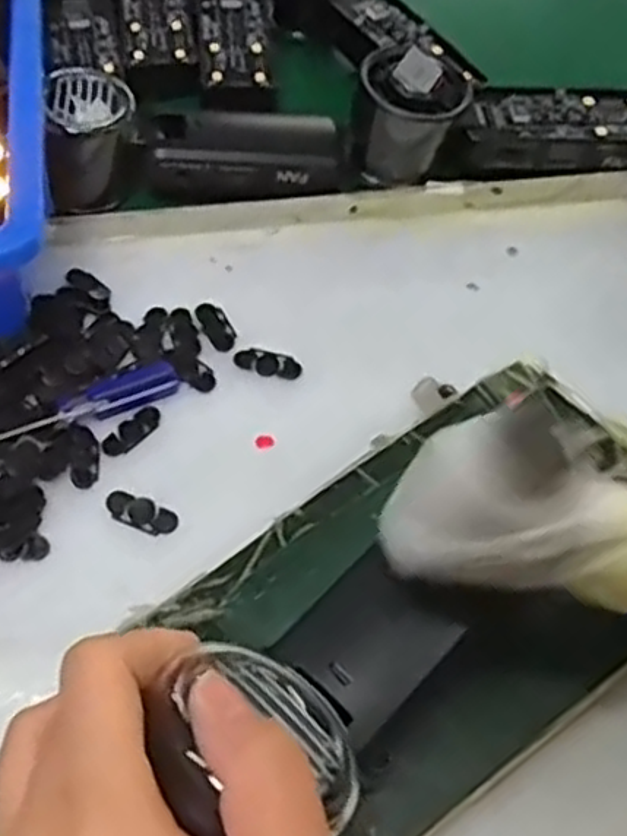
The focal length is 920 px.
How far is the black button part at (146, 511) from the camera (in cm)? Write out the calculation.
Edges: (105, 499), (176, 529)
Physical size ≈ 3.0 cm
Size in pixels = √((176 - 105)² + (529 - 499)²) = 77 px
Distance = focal length · physical size / size in pixels = 920 · 3.0 / 77 = 35.8 cm
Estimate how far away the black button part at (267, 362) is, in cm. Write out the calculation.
Edges: (233, 357), (302, 371)
Physical size ≈ 3.1 cm
Size in pixels = √((302 - 233)² + (371 - 357)²) = 70 px
Distance = focal length · physical size / size in pixels = 920 · 3.1 / 70 = 40.7 cm
